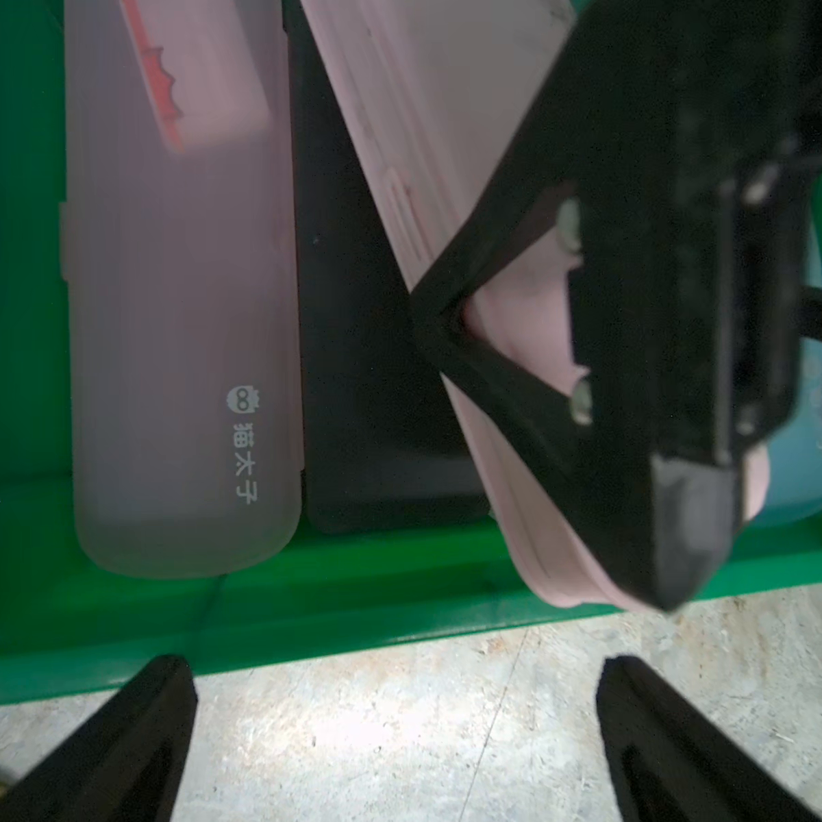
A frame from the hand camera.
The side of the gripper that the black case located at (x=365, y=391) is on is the left.
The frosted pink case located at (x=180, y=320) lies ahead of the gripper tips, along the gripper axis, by 0.093 metres.
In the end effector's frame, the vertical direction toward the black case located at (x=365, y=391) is up.
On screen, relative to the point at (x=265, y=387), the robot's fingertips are lower.
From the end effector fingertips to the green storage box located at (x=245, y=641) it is 0.049 metres.
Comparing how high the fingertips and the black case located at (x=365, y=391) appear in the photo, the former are lower.
